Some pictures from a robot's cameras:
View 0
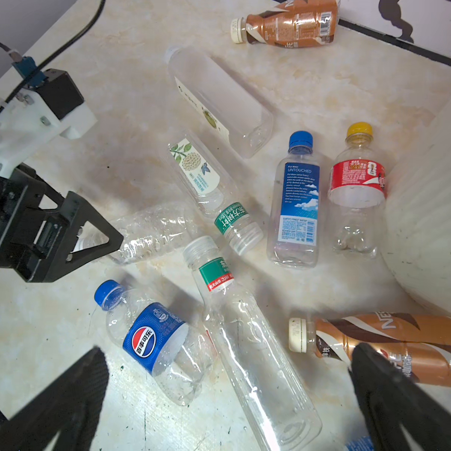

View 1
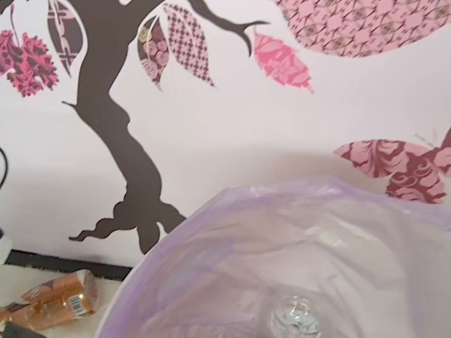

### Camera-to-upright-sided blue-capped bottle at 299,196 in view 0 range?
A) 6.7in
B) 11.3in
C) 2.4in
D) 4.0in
B) 11.3in

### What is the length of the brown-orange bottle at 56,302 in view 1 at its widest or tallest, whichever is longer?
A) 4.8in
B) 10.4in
A) 4.8in

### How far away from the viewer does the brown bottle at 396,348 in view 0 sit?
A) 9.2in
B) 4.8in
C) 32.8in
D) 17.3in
A) 9.2in

